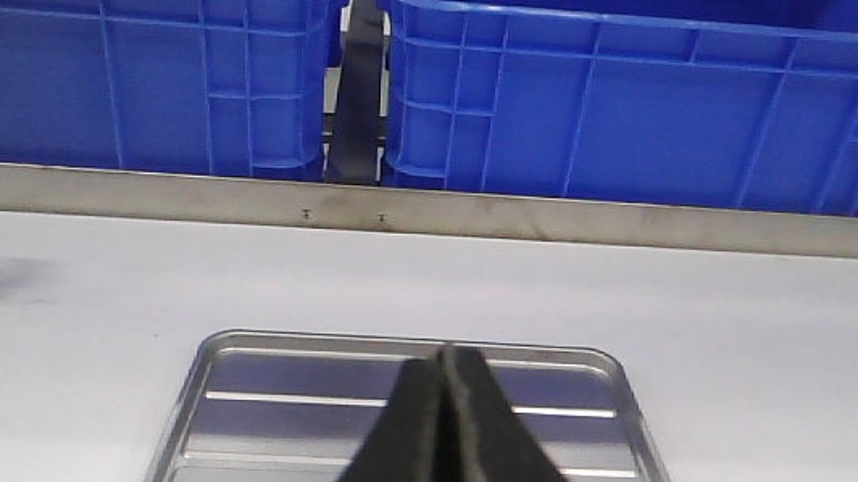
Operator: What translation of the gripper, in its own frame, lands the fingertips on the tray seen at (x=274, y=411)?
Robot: Left by 8.3 centimetres; down by 17.4 centimetres; forward by 24.3 centimetres.
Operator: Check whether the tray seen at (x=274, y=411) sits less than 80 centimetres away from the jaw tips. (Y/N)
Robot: Y.
